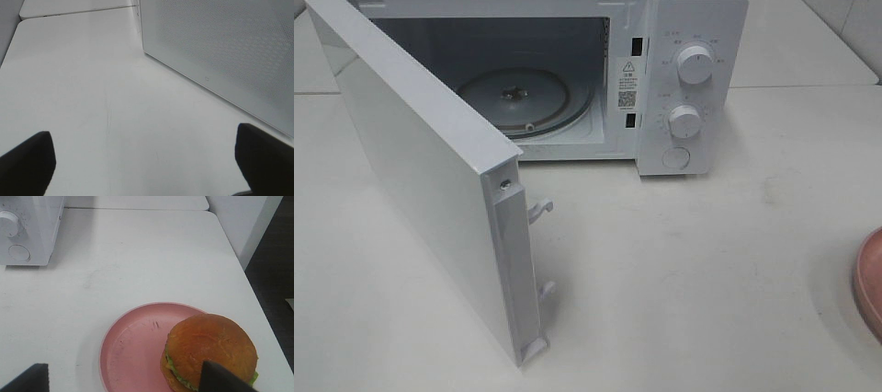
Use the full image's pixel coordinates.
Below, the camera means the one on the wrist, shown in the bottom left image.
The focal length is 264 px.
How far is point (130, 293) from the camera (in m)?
0.49
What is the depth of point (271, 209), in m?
0.50
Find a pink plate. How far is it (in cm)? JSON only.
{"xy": [132, 360], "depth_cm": 39.7}
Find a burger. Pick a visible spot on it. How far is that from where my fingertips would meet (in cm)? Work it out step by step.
Where the fingertips would meet: at (125, 381), depth ≈ 12.0 cm
Burger: at (209, 347), depth ≈ 30.5 cm
Ahead = object depth − fingertip depth = 30.5 − 12.0 = 18.5 cm
Right of the fingertips ≈ 9.6 cm
Down from the fingertips ≈ 0.9 cm
Straight-line distance = √(ahead² + right² + down²) = √(18.5² + 9.6² + 0.9²) = 20.9 cm
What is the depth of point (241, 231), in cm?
56.7
